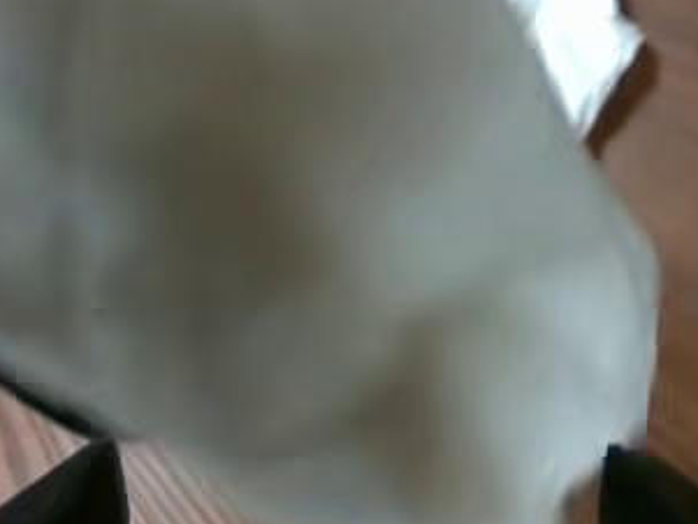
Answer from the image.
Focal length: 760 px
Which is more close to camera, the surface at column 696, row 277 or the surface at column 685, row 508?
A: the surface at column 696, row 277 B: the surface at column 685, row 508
B
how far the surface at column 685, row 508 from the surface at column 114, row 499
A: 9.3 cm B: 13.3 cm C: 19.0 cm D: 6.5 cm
D
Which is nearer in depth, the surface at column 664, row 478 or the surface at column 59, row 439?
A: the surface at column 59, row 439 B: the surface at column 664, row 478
B
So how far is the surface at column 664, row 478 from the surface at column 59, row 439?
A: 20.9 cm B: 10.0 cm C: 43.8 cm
C
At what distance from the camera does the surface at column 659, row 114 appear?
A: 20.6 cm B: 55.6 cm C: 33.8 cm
C
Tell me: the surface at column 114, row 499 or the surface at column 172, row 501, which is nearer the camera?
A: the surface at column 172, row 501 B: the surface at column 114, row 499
B
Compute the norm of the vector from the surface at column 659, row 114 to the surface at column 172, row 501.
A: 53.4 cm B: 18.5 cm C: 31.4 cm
C
